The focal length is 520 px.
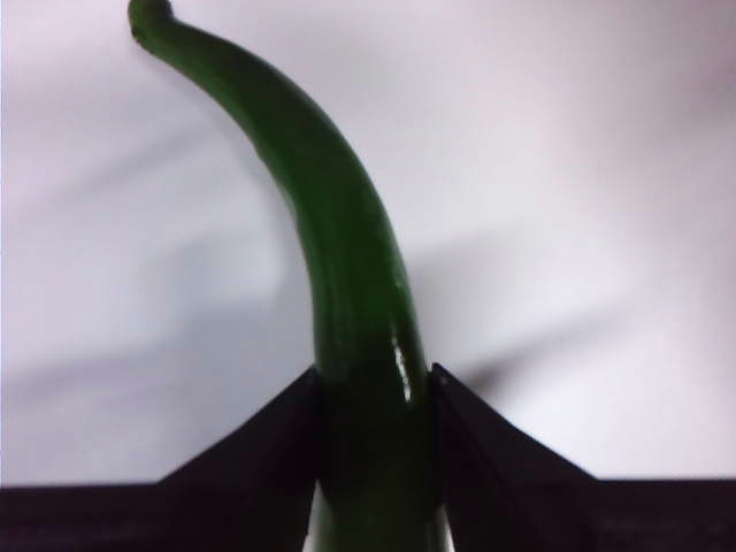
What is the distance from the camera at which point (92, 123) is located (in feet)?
0.49

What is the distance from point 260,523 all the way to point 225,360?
7.5 cm

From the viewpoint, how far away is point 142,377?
15.2 centimetres

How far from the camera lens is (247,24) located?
154 mm

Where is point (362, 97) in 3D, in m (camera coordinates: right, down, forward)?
(-0.004, -0.055, 0.160)

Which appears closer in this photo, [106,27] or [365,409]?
[365,409]

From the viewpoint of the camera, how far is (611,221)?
17.0cm

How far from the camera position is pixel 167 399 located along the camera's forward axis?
15.3cm

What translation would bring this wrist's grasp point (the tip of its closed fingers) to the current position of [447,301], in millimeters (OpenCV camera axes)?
(22, -19, 30)

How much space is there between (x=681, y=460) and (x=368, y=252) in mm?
133

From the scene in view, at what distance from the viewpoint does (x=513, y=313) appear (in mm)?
166

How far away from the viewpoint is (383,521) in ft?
0.35

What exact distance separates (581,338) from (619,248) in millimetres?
32

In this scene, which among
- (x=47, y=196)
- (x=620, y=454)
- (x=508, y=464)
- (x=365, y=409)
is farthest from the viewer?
(x=620, y=454)

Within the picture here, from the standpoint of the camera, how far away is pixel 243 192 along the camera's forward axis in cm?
15.5

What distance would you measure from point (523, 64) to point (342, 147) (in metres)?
0.08

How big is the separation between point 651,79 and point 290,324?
140 millimetres

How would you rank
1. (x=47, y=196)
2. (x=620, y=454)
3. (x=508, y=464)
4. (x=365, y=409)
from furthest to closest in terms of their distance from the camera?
1. (x=620, y=454)
2. (x=47, y=196)
3. (x=365, y=409)
4. (x=508, y=464)

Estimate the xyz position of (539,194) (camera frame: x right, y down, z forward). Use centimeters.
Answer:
(5.2, -2.6, 16.7)

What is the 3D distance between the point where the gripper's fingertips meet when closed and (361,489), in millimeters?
30

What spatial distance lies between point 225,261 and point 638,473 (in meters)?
0.15

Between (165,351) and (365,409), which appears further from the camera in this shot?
(165,351)

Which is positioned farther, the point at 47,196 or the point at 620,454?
the point at 620,454

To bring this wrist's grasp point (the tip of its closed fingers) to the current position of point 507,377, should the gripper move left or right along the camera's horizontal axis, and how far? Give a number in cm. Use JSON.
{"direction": "right", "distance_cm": 4.1}

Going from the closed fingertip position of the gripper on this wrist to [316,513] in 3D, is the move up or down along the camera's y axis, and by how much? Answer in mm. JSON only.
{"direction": "down", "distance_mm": 25}

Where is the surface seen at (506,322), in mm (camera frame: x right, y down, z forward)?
(41, 14, 165)

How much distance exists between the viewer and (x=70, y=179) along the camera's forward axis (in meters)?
0.15
